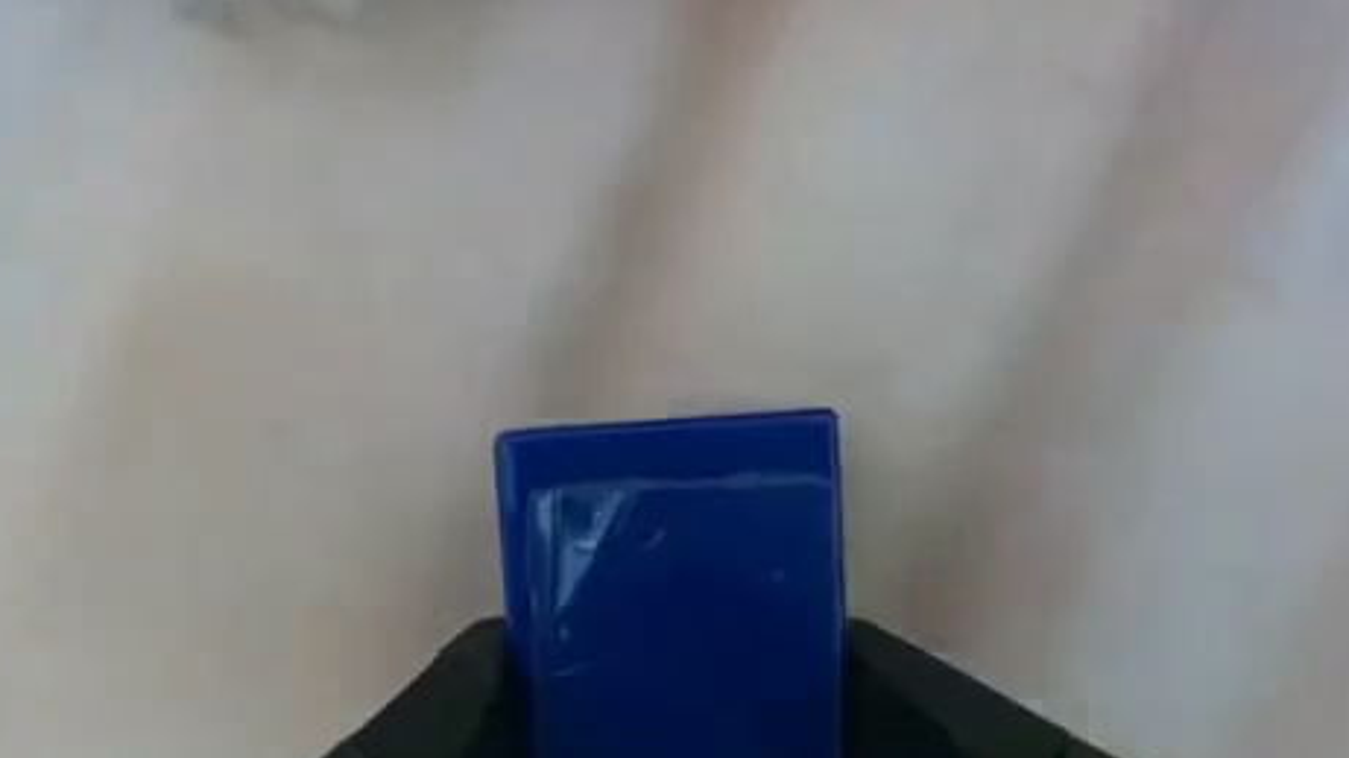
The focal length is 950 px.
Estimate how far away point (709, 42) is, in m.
0.106
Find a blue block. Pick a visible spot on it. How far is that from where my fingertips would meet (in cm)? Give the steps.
Where the fingertips would meet: at (669, 652), depth: about 11.0 cm
Blue block: at (668, 516), depth: about 8.6 cm
Forward = object depth - fingertip depth = 8.6 - 11.0 = -2.4 cm
Right of the fingertips: about -0.2 cm
Down from the fingertips: about -1.6 cm
Total distance = sqrt(forward^2 + right^2 + down^2) = sqrt((-2.4)^2 + (-0.2)^2 + (-1.6)^2) = 2.9 cm
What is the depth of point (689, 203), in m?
0.109
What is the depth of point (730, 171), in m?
0.108
